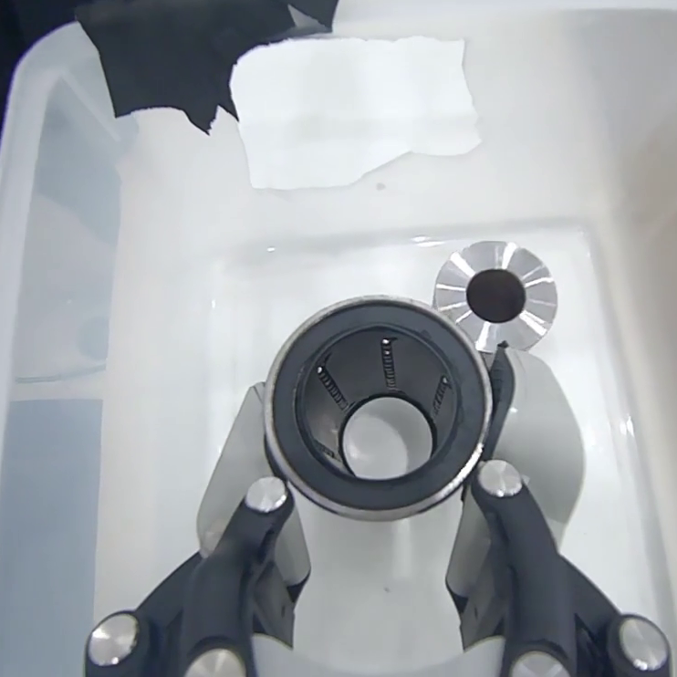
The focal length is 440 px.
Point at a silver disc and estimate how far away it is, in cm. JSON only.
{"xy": [496, 295], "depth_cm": 13.6}
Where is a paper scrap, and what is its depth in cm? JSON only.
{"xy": [352, 110], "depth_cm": 13.0}
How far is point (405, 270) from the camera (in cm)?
19.2
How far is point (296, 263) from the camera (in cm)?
19.3
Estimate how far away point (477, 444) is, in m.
0.10
